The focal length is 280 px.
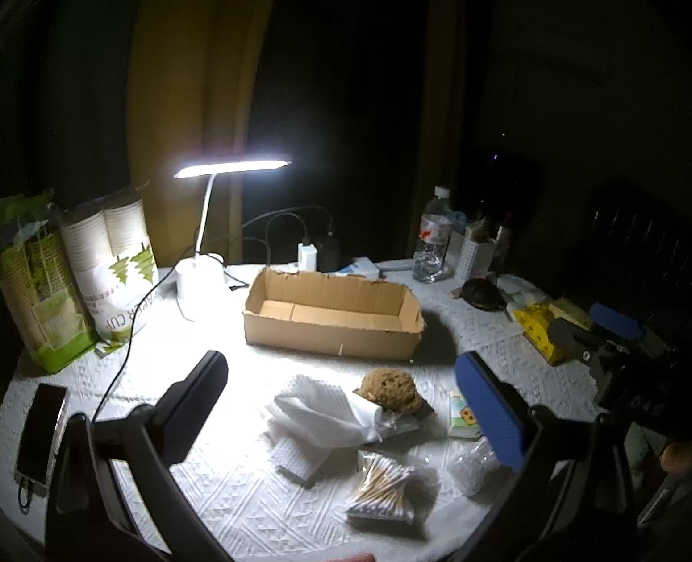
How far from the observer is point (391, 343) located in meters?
0.381

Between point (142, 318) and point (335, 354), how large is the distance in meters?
0.317

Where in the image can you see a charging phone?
(40, 430)

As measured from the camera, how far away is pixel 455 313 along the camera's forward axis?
1.754 ft

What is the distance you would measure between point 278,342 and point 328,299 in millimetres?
133

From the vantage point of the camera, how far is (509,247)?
72.3 cm

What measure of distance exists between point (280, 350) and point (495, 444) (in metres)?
0.358

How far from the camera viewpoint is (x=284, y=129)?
645 mm

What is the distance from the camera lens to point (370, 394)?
288 mm

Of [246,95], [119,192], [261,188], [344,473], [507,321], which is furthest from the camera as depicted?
[261,188]

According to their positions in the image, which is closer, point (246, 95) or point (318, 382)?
point (318, 382)

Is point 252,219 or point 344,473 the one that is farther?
point 252,219

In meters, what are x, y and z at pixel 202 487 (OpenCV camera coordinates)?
(-0.147, 0.215, 0.194)

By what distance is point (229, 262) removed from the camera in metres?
0.685

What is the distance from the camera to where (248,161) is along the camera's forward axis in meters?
0.278

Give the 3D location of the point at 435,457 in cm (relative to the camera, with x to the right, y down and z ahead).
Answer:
(10.9, 21.4, 27.0)

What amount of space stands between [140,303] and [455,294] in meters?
0.619

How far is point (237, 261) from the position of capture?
694 millimetres
